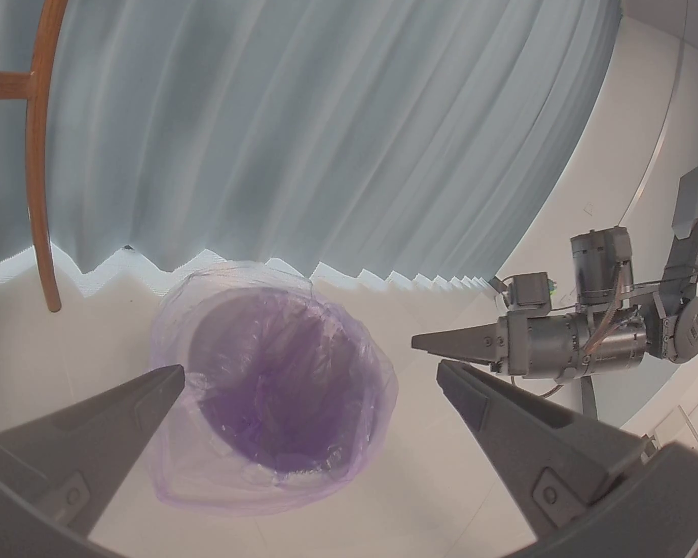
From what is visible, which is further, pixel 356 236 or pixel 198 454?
pixel 356 236

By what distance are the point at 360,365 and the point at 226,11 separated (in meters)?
0.56

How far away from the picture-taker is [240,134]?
449mm

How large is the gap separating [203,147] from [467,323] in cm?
127.9

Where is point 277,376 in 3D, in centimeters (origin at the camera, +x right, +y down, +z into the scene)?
(-10.3, 14.9, 37.8)

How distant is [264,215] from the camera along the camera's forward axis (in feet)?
1.84

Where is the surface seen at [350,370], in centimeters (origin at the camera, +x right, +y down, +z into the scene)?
(0.4, 11.8, 33.9)

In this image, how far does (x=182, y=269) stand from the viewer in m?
0.58

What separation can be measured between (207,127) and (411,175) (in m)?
0.61

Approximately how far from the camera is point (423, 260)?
1188 millimetres

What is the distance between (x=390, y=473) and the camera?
0.46 metres

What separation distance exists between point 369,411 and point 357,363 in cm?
7.8

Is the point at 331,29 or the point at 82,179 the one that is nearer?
the point at 82,179

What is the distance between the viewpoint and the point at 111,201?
351 millimetres

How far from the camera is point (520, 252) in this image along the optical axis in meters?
1.93

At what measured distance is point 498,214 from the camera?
4.290 feet

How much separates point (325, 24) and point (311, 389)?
0.65m

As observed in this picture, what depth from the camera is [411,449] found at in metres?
0.53

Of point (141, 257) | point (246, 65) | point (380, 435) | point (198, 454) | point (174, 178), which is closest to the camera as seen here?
point (198, 454)

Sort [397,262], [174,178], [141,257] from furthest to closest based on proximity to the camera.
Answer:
[397,262]
[141,257]
[174,178]

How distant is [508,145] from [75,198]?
139.8 cm

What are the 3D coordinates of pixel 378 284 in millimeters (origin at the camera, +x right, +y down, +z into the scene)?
(119, 23, 1082)

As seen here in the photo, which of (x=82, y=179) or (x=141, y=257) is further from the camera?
(x=141, y=257)
